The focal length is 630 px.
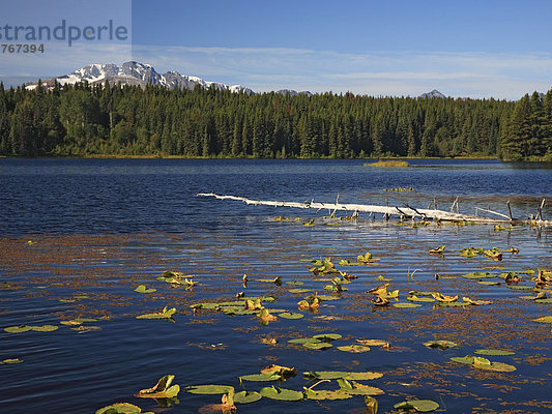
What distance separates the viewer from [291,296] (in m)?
17.4

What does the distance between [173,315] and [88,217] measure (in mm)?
29271

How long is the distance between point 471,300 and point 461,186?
214 ft

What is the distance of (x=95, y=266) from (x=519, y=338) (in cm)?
1500

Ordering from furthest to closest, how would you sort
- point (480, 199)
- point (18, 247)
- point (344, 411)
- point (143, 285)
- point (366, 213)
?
point (480, 199) → point (366, 213) → point (18, 247) → point (143, 285) → point (344, 411)

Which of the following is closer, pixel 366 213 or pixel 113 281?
pixel 113 281

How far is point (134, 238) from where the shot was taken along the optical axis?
31.4 meters

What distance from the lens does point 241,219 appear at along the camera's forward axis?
1618 inches

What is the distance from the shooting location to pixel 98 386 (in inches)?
415

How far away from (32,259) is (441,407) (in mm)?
19076

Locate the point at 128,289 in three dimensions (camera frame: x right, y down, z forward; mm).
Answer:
(-4325, 2423, 18570)

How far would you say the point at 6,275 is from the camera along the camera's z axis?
20.7 m

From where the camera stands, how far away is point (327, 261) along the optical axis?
21.1 metres

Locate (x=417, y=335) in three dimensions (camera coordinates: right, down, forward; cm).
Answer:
(304, 276, 1341)

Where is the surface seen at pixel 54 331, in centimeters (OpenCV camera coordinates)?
(-488, 275, 1391)

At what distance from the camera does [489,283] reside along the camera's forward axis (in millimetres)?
19056

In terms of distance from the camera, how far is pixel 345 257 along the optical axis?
25100mm

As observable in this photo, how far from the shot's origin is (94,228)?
3648cm

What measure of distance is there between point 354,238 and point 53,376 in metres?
21.8

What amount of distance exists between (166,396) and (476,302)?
9.41 metres

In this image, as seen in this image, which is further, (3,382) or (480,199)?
(480,199)

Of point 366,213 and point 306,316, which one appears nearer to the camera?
point 306,316

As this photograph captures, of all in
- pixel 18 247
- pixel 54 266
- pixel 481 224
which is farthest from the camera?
pixel 481 224
